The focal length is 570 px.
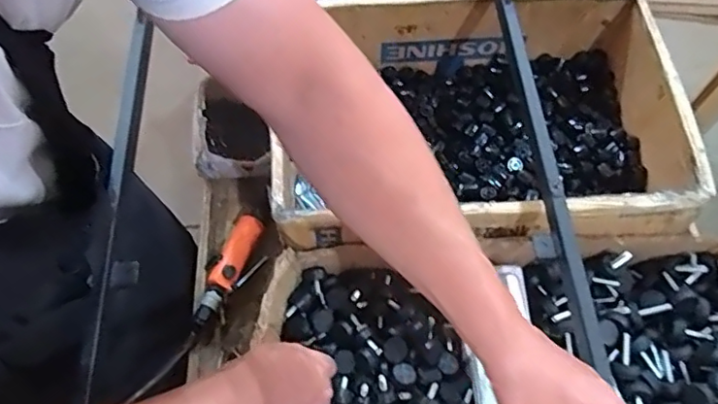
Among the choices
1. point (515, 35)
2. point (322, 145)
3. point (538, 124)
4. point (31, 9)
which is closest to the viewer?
point (31, 9)

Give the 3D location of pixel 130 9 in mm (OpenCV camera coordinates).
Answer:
(-286, -241, 716)

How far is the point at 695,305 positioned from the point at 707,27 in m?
0.738

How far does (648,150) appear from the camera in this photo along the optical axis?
0.824m

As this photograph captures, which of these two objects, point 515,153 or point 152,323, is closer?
point 152,323

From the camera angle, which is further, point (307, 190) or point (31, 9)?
point (307, 190)

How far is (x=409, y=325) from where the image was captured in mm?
689

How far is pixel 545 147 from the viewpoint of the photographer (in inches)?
24.94

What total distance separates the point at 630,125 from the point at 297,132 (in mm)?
622

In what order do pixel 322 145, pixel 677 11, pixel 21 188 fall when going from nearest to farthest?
pixel 21 188, pixel 322 145, pixel 677 11

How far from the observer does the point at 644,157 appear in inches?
32.51

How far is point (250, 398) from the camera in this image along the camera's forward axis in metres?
0.494

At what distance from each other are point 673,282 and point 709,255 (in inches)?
2.06

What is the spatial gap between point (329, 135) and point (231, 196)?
1.721 feet

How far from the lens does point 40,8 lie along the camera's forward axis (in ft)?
1.051

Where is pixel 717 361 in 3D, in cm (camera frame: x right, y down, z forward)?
(41.9, 18.7, 66.9)

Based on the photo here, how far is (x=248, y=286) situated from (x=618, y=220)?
1.671ft

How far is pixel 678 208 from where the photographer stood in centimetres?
66.7

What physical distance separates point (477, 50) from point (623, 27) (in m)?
0.210

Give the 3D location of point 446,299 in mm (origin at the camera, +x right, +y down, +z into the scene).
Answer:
(66, 74, 433)

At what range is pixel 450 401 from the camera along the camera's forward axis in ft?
2.184

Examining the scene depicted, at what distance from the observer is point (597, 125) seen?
858 millimetres

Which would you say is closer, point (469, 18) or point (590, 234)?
point (590, 234)
